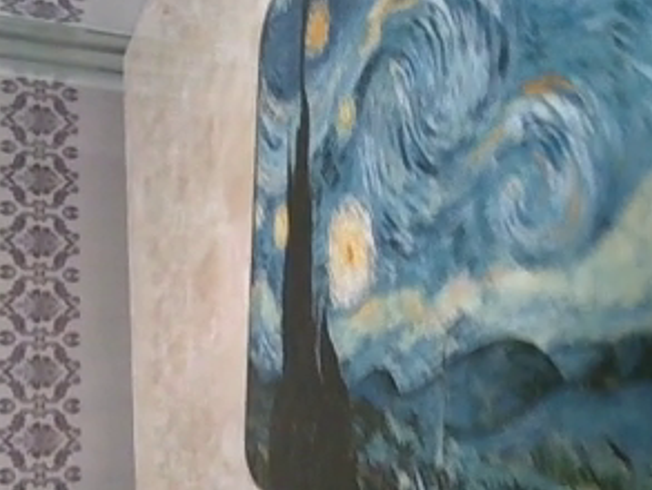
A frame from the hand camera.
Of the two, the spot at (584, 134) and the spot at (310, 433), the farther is the spot at (310, 433).
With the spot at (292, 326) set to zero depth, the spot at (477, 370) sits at -7.1 centimeters.
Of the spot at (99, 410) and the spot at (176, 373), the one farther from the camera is the spot at (99, 410).
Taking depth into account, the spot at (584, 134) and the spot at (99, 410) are 70.2 centimeters apart.
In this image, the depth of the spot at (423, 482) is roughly 15.2 centimeters.
